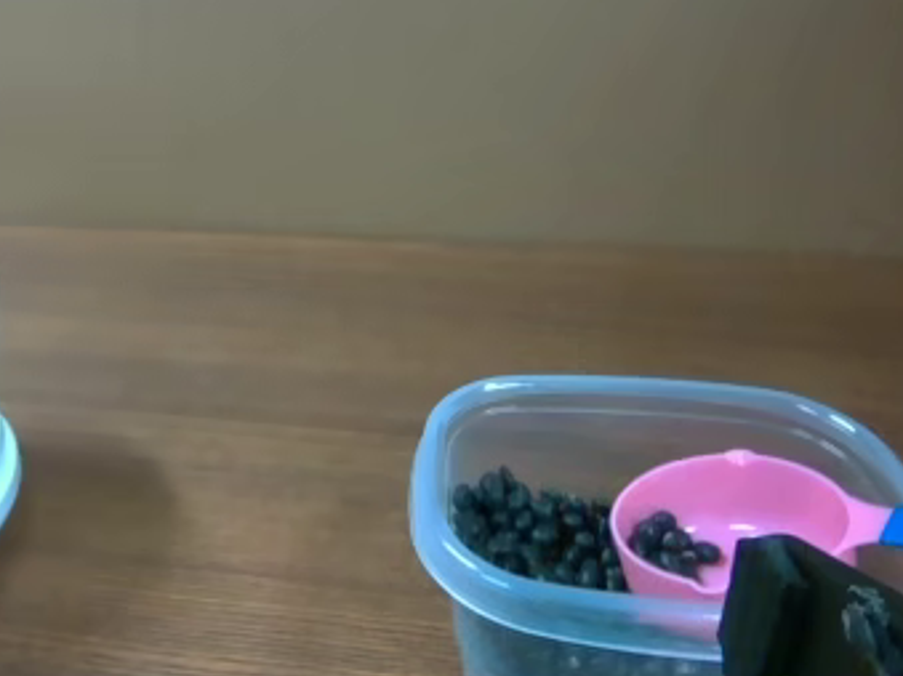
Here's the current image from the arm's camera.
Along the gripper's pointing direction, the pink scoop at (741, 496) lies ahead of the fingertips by 17 centimetres.
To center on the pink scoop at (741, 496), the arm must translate right.
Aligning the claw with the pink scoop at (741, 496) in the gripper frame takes 15 centimetres right and 14 centimetres down.
